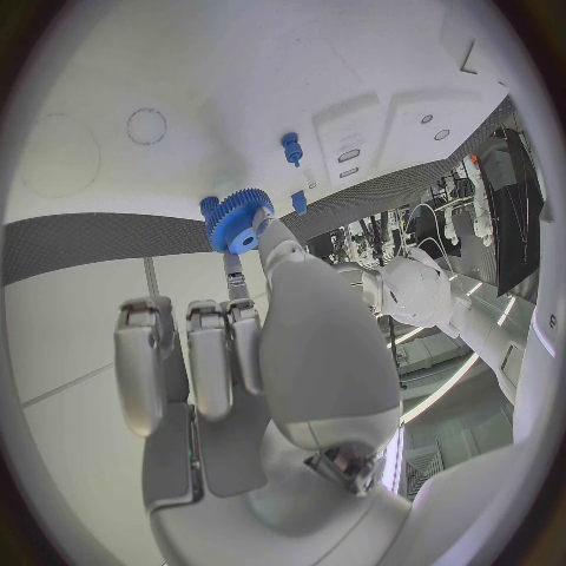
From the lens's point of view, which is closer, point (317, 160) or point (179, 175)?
point (179, 175)

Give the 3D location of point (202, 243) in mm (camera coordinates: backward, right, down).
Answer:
(-288, -149, -63)

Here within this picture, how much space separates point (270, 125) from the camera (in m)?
0.09

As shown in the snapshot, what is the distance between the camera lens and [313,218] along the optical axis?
1.251ft

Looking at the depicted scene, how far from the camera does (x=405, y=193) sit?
33.7 centimetres

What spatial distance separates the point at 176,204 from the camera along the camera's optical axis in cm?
13.7

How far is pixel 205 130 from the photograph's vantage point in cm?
7.8

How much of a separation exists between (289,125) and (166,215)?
0.15 meters

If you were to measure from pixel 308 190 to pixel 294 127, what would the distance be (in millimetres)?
120

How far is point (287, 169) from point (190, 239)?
0.19 metres

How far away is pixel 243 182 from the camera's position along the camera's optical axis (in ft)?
0.49

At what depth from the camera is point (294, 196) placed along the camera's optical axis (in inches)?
8.36

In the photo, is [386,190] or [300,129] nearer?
[300,129]

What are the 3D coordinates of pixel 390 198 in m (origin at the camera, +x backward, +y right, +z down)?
(-0.354, 0.316, -0.190)

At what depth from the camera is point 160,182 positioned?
0.10 meters

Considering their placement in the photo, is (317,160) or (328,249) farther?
(328,249)

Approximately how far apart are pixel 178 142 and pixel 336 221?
48.0 cm

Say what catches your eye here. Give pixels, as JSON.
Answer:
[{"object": "gear", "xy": [241, 219]}, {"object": "board", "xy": [178, 71]}]
